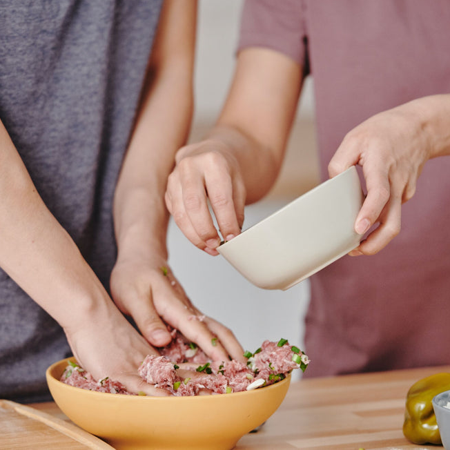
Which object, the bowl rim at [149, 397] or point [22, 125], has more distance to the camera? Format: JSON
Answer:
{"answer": "point [22, 125]"}
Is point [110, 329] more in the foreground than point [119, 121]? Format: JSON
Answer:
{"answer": true}
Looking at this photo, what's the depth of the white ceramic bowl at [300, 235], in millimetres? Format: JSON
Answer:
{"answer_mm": 863}
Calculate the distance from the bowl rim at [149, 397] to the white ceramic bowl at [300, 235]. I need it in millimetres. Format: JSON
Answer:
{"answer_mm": 187}
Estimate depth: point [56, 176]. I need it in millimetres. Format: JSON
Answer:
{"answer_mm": 1123}
